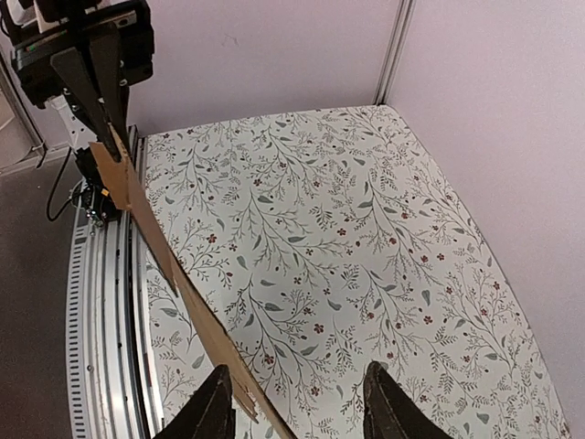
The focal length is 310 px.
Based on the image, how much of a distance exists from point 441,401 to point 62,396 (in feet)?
2.105

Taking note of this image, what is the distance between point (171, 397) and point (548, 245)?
705 mm

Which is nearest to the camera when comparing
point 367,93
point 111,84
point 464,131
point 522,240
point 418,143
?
point 111,84

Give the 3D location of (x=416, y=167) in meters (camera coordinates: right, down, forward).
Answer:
(0.304, -0.124, 0.729)

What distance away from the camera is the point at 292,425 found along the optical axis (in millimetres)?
397

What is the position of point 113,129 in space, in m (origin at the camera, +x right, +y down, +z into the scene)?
(-0.107, -0.053, 0.160)

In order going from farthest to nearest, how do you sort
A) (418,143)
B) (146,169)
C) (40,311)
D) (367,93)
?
(367,93) → (418,143) → (146,169) → (40,311)

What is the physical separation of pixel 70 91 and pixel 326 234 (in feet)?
1.669

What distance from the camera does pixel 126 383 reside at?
0.404m

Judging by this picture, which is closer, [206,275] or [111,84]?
[111,84]

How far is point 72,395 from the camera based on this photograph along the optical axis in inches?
14.66

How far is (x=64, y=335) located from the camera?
1.411 feet

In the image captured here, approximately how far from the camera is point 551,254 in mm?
442

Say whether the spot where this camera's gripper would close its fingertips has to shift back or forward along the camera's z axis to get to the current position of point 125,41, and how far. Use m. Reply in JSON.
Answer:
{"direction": "forward", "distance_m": 0.080}

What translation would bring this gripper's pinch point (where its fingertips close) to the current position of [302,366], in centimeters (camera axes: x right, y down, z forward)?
(1.2, 18.1, 36.0)

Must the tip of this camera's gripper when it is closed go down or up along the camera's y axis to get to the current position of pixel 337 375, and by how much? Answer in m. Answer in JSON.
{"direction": "down", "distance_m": 0.196}

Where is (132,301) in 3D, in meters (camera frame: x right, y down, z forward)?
(-0.286, 0.148, 0.490)

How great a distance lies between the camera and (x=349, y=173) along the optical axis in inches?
27.46

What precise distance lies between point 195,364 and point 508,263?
0.640m

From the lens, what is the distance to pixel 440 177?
717 millimetres

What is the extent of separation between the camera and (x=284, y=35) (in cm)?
67.4

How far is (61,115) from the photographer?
1.386 ft

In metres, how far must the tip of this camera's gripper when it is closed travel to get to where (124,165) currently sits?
0.157

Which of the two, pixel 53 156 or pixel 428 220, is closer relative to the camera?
pixel 428 220

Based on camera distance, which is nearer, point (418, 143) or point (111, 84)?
point (111, 84)

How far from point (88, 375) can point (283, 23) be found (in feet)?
2.737

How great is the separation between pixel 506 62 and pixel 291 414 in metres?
0.726
